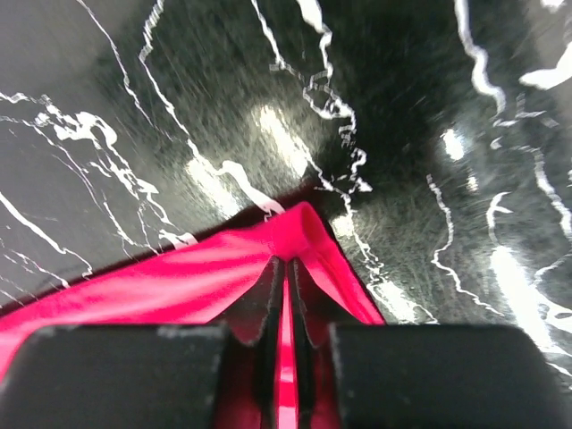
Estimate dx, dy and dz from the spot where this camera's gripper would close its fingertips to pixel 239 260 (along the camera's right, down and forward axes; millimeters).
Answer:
(-22, 1, 20)

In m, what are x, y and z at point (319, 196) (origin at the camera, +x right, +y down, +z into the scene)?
(0.012, -0.009, 0.141)

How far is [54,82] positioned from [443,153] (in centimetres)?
15.2

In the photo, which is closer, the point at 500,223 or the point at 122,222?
the point at 500,223

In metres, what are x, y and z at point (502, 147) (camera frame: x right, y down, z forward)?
(0.069, -0.023, 0.112)

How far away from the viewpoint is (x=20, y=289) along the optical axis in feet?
0.84

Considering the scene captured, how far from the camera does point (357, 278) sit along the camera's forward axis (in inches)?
6.45

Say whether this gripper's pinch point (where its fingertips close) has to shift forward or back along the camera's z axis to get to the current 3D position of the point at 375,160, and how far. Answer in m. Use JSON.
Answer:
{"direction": "back", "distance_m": 0.024}

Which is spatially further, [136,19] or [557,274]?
[557,274]

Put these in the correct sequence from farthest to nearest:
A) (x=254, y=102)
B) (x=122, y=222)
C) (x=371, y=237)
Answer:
(x=122, y=222)
(x=371, y=237)
(x=254, y=102)

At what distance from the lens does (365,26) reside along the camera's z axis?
0.10 meters

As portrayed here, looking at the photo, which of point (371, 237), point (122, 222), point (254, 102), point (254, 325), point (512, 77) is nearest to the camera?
point (254, 325)

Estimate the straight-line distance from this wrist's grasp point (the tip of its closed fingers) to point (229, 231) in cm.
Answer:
3.4

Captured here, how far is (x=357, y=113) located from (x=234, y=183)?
5.9 cm

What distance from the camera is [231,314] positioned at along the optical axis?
0.09 meters

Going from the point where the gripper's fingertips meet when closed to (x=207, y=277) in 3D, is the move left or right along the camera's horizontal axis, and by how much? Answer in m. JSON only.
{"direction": "left", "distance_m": 0.041}

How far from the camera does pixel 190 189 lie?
15.6 cm

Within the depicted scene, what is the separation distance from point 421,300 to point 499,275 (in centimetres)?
3.5

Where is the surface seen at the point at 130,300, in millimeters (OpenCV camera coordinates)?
(-95, 49, 209)

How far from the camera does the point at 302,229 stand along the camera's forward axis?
146 mm

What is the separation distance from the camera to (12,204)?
0.20 metres

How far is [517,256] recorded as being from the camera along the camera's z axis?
0.444 ft

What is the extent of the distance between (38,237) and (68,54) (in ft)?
0.42

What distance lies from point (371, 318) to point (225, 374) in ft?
0.47

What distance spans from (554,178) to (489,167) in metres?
0.02

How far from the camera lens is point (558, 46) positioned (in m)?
0.09

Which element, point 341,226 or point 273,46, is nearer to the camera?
point 273,46
